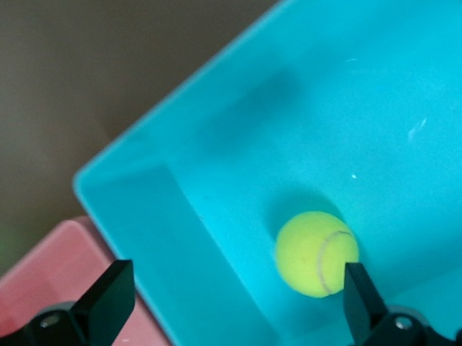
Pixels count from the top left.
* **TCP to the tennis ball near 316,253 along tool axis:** 10cm
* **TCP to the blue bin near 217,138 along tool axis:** 17cm
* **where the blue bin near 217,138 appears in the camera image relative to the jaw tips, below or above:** above
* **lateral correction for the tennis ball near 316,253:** right
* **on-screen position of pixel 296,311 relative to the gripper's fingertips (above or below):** below
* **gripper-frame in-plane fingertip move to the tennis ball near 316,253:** right 5cm, then down 4cm
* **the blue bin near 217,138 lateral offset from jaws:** left 3cm
